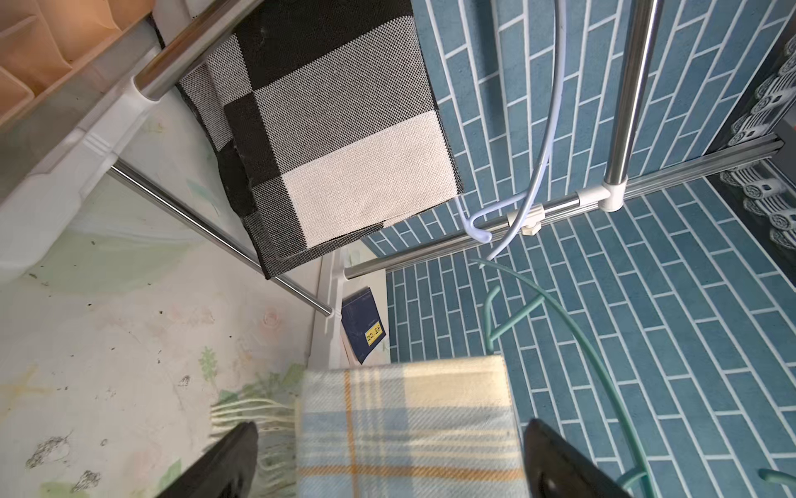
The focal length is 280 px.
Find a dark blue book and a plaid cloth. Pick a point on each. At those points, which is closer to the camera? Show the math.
Dark blue book: pixel (363, 325), depth ≈ 66.5 cm
Plaid cloth: pixel (407, 429), depth ≈ 23.8 cm
Compare the depths: 23.8 < 66.5
Closer: plaid cloth
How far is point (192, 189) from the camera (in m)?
0.362
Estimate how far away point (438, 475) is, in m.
0.222
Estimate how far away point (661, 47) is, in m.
0.437
